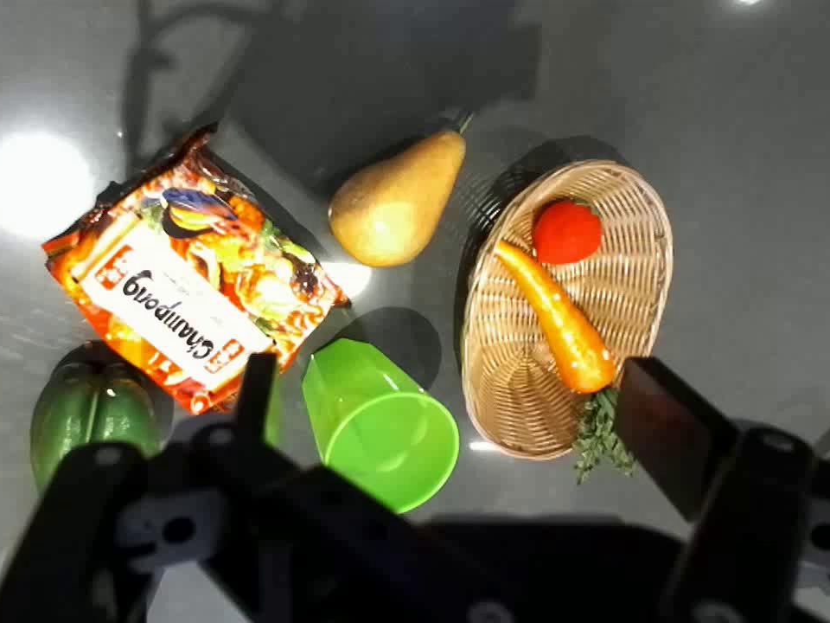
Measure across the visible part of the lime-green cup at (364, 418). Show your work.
Actual span ≈ 12.6 cm
Edge pixels: (306, 368), (444, 487)
Span in pixels = √((444 − 306)² + (487 − 368)²) = 182 px
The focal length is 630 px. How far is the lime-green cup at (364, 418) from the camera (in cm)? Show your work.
Depth = focal length × actual span / span in pixels = 630 × 12.6 / 182 = 43.6 cm
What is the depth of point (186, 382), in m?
0.418
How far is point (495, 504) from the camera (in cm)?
57.0
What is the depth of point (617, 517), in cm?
62.0
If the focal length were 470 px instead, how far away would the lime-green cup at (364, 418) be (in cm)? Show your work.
Depth = focal length × actual span / span in pixels = 470 × 12.6 / 182 = 32.5 cm
